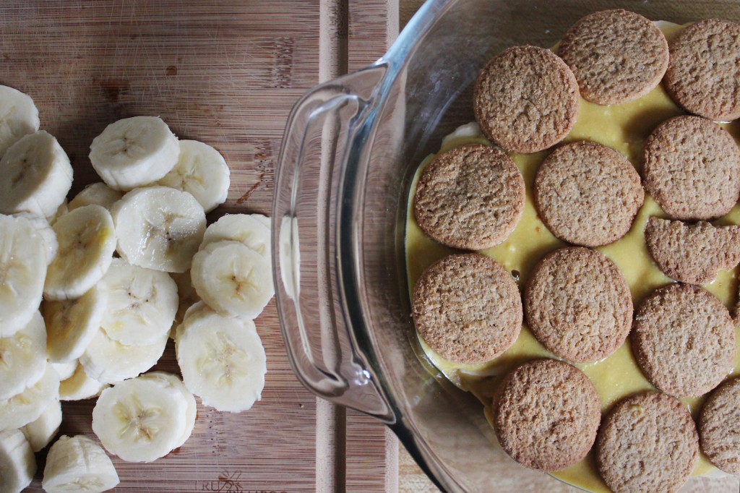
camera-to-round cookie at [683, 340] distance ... 0.308 m
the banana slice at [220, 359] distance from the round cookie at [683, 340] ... 0.174 m
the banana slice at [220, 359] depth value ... 0.327 m
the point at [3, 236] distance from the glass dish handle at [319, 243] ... 0.116 m
